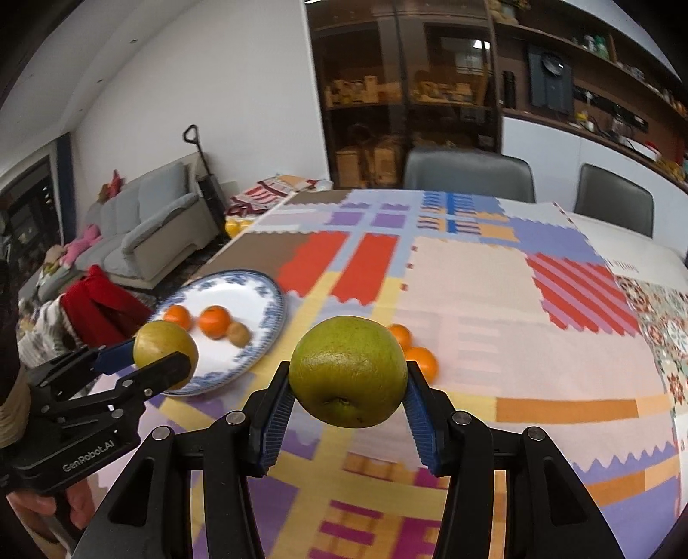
Camera-to-point 334,395 range? Reply in plain English. -> I'd estimate 9.0 centimeters.
For this image, determine the depth of point 453,364. Reply in plain English. -> 23.1 centimeters.
Give me the depth of point 203,350. Reply in plain English. -> Around 27.0 centimeters.
